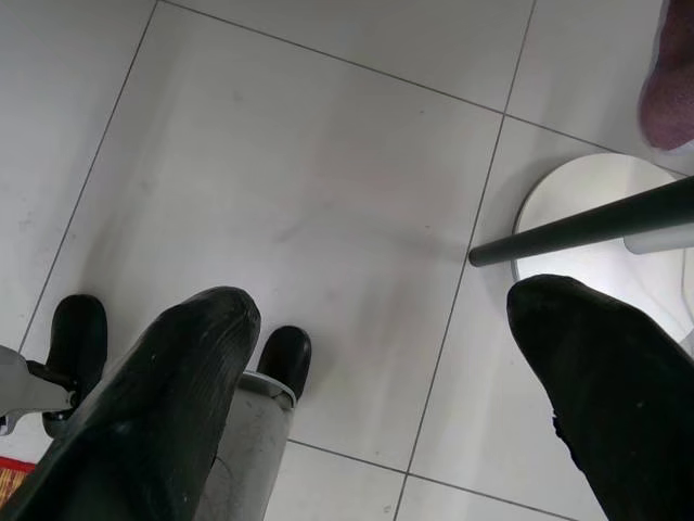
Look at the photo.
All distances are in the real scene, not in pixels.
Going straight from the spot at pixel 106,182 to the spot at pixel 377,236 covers 0.397 m.
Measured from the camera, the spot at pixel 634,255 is 0.646 m away.
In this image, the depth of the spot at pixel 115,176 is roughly 0.625 m.
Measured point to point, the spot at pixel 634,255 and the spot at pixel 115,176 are 0.767 m apart.
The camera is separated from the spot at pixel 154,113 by 0.647 m.
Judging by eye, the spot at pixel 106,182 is 0.623 m from the camera.
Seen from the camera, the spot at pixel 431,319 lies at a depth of 0.642 m.
